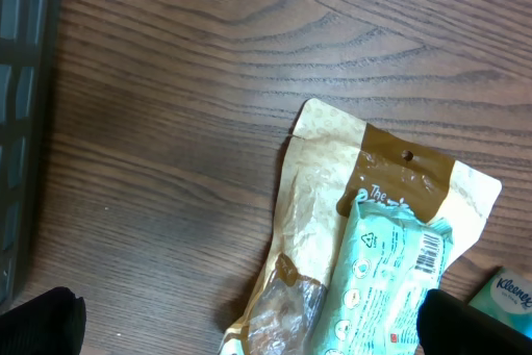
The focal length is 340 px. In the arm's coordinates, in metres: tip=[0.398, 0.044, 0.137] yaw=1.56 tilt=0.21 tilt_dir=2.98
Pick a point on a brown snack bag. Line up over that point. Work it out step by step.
Brown snack bag: at (348, 160)
Spot straight below the gripper: (232, 185)
Error right in the image ≈ 0.073 m
Error up in the image ≈ 0.021 m
Image right, in the arm's axes = (cos(yaw), sin(yaw)) = (cos(1.56), sin(1.56)) = (0.011, 1.000)
Image up, in the arm's axes = (-sin(yaw), cos(yaw)) = (-1.000, 0.011)
Move = error right × image right + error up × image up = 0.073 × (0.011, 1.000) + 0.021 × (-1.000, 0.011) = (-0.020, 0.073) m
New position = tip + move = (0.398, 0.044) + (-0.020, 0.073) = (0.378, 0.117) m
Length of the move = √((-0.020)² + 0.073²) = 0.076 m
Lined up before moving (within 0.02 m)? 0.076 ≥ 0.02, so no
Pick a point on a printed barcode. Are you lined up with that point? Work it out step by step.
Printed barcode: at (429, 251)
Spot straight below the gripper: (232, 185)
Error right in the image ≈ 0.125 m
Error up in the image ≈ -0.035 m
Image right, in the arm's axes = (cos(yaw), sin(yaw)) = (cos(1.56), sin(1.56)) = (0.011, 1.000)
Image up, in the arm's axes = (-sin(yaw), cos(yaw)) = (-1.000, 0.011)
Move = error right × image right + error up × image up = 0.125 × (0.011, 1.000) + (-0.035) × (-1.000, 0.011) = (0.036, 0.125) m
New position = tip + move = (0.398, 0.044) + (0.036, 0.125) = (0.434, 0.169) m
Length of the move = √(0.036² + 0.125²) = 0.130 m
Lined up (within 0.02 m)? 0.130 ≥ 0.02, so no
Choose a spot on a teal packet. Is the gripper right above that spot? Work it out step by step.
Teal packet: at (395, 249)
Spot straight below the gripper: (232, 185)
Error right in the image ≈ 0.098 m
Error up in the image ≈ -0.030 m
Image right, in the arm's axes = (cos(yaw), sin(yaw)) = (cos(1.56), sin(1.56)) = (0.011, 1.000)
Image up, in the arm's axes = (-sin(yaw), cos(yaw)) = (-1.000, 0.011)
Move = error right × image right + error up × image up = 0.098 × (0.011, 1.000) + (-0.030) × (-1.000, 0.011) = (0.031, 0.098) m
New position = tip + move = (0.398, 0.044) + (0.031, 0.098) = (0.429, 0.142) m
Length of the move = √(0.031² + 0.098²) = 0.103 m
Lined up (within 0.02 m)? 0.103 ≥ 0.02, so no
